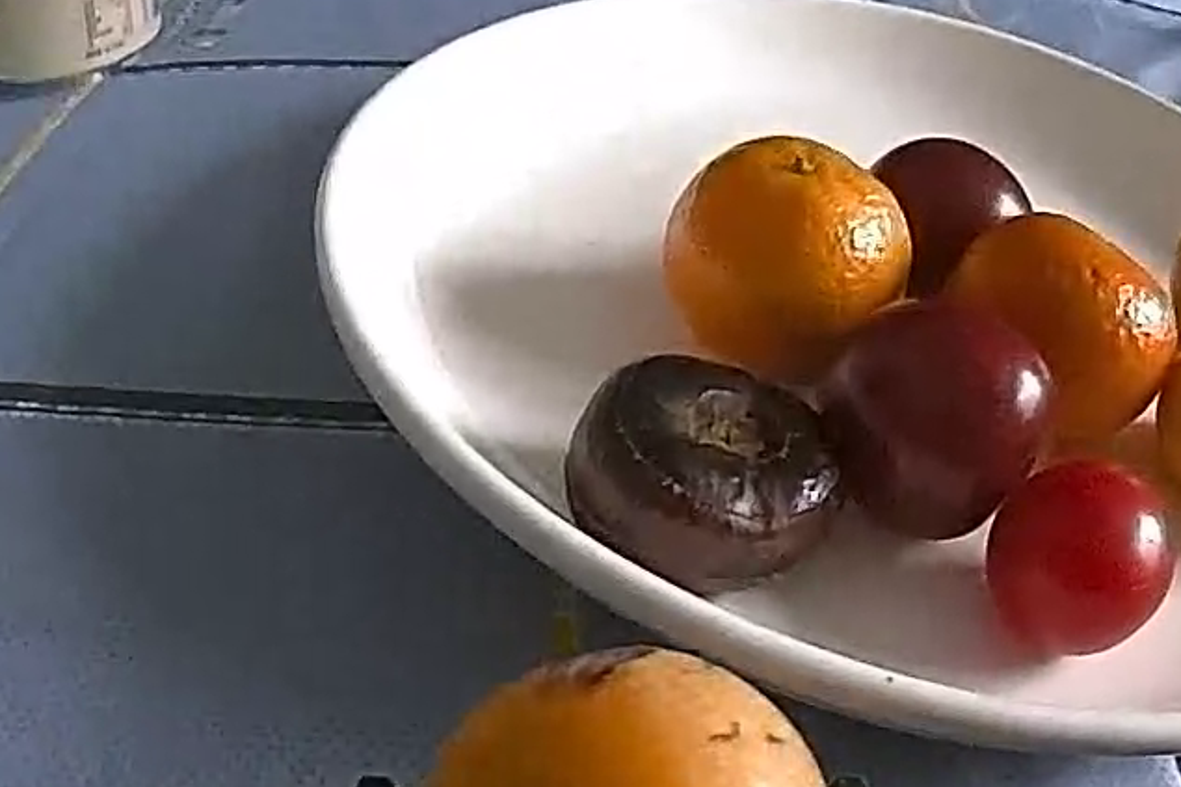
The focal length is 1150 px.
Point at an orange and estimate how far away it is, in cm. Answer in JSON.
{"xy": [780, 244], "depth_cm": 20.2}
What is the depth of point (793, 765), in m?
0.104
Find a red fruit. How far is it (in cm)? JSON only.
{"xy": [1079, 564], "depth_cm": 16.3}
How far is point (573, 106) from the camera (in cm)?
27.5
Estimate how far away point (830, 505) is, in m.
0.179
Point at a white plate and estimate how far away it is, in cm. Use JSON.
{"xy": [501, 194], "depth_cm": 25.2}
